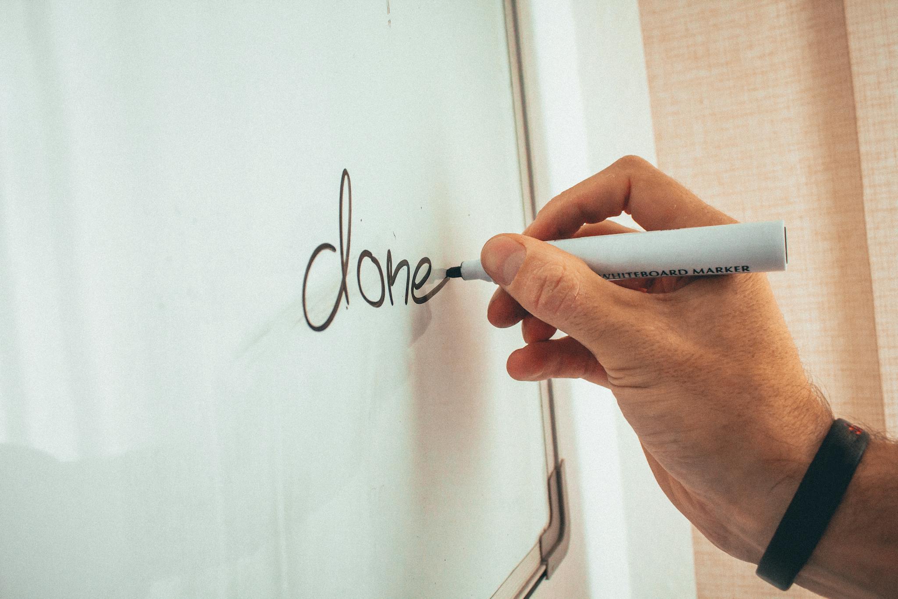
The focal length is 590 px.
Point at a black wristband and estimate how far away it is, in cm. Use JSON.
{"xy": [813, 505], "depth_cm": 22.5}
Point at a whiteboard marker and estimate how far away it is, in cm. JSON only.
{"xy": [670, 252], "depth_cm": 19.8}
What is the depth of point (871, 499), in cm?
22.8
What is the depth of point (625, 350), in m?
0.21
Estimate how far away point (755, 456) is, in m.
0.22
